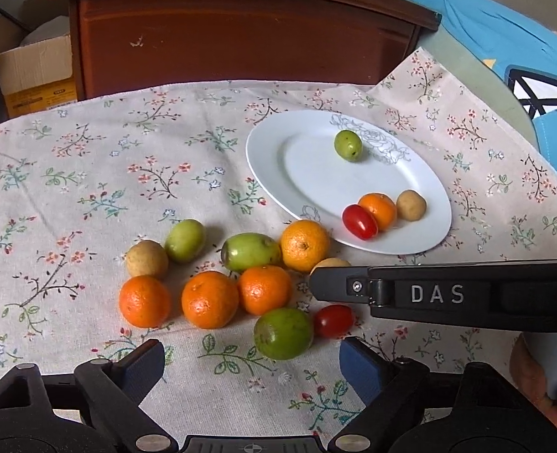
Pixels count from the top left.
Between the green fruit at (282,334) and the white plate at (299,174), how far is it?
roughly 16.4 centimetres
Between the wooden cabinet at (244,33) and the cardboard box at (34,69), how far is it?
roughly 30.5 centimetres
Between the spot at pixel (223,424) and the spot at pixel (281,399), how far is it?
roughly 3.4 centimetres
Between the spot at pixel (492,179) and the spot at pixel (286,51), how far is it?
roughly 29.8 centimetres
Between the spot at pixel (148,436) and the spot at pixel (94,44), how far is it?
roughly 37.4 centimetres
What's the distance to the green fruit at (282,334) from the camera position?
roughly 17.1 centimetres
